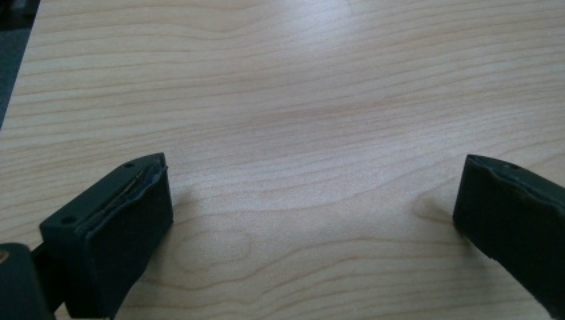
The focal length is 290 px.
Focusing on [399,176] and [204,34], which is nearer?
[399,176]

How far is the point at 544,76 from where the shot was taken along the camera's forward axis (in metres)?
0.120

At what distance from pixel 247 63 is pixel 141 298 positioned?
0.095 meters

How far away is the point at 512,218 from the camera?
0.218 ft

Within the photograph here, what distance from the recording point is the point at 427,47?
12.7 cm

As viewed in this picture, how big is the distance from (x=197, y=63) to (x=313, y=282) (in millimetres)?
99

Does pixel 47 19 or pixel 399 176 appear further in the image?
pixel 47 19

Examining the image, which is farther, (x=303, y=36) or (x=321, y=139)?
(x=303, y=36)

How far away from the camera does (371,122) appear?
112mm

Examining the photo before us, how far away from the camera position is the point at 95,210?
0.059 meters

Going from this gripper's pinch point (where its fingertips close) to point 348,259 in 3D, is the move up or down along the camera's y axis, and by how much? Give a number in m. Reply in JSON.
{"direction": "down", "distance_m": 0.029}

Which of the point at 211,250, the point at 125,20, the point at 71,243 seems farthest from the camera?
the point at 125,20

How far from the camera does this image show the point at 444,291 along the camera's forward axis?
0.086 m

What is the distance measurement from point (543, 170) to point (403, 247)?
6.1 centimetres

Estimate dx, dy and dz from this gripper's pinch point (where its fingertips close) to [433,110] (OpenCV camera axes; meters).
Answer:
(0.050, -0.022, 0.002)

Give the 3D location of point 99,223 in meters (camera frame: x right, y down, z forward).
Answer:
(-0.037, 0.013, 0.058)

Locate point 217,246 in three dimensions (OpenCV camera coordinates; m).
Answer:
(-0.021, 0.028, 0.093)

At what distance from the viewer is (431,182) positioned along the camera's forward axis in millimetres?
101

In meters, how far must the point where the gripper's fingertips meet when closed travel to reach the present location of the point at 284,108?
0.024

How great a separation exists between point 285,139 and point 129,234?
61 millimetres

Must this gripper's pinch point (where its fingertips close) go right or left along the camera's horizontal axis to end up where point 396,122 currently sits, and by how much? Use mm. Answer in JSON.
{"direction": "right", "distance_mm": 34}

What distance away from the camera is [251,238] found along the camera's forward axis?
94 mm

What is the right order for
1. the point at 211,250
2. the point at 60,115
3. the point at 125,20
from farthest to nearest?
the point at 125,20 → the point at 60,115 → the point at 211,250

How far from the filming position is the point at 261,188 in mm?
101

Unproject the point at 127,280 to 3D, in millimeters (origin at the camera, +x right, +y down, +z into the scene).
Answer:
(-36, 28, 67)

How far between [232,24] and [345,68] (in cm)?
5.7

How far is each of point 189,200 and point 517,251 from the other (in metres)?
0.093
